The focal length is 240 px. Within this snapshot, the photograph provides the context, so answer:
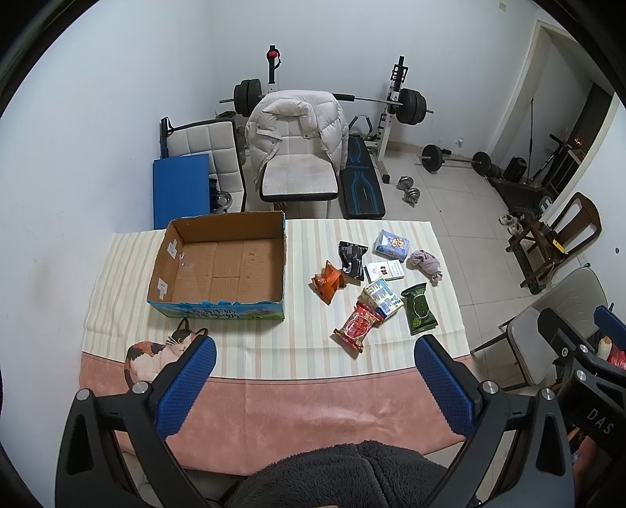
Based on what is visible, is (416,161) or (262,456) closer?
(262,456)

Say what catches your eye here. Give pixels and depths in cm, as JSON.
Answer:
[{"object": "red packet", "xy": [358, 324], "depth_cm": 53.7}, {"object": "pale blue tissue pack", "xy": [391, 244], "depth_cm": 65.8}, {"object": "blue-and-white pack", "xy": [382, 297], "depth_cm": 55.8}, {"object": "dark green wipes pack", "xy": [420, 309], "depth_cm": 56.8}, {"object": "lilac cloth", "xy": [425, 264], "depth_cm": 63.0}, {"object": "black pouch", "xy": [352, 260], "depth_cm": 62.9}]

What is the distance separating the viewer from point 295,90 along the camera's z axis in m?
1.062

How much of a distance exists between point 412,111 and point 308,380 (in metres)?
1.869

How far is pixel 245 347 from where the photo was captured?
497mm

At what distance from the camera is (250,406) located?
0.429 meters

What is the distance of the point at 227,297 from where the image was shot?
1.788ft

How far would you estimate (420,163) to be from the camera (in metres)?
2.167

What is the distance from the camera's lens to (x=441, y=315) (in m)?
0.573

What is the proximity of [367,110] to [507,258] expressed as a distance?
1.842m

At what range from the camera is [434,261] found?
631 millimetres

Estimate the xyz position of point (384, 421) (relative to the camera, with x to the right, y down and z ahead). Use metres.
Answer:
(0.155, 0.346, 0.431)

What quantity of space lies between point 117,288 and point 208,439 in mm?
496

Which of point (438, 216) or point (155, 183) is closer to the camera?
point (155, 183)

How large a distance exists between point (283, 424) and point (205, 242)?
1.670 feet

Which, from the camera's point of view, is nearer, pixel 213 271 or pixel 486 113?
pixel 213 271

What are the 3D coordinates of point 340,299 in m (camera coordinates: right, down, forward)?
(0.065, 0.084, 0.580)

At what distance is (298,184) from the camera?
1.229m
